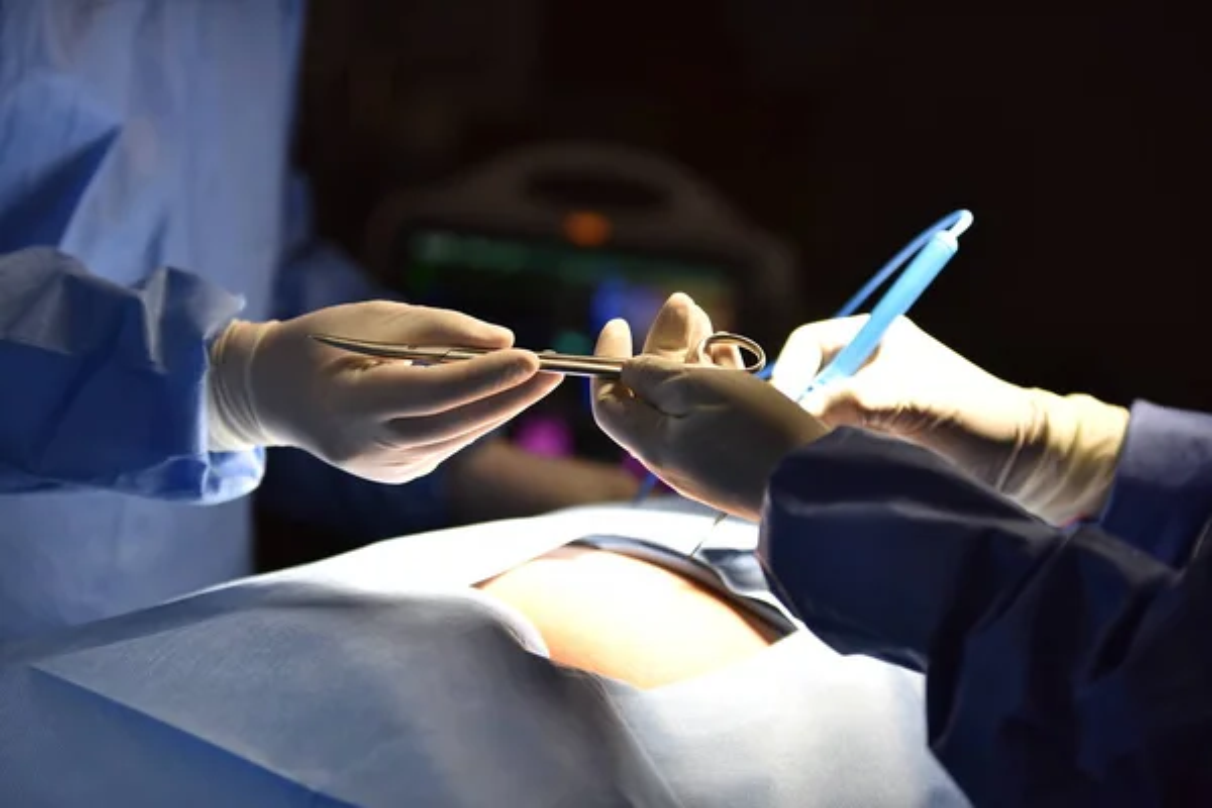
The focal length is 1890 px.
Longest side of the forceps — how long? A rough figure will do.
about 8 inches
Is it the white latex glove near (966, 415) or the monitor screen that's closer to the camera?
the white latex glove
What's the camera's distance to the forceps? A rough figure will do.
about 34 inches
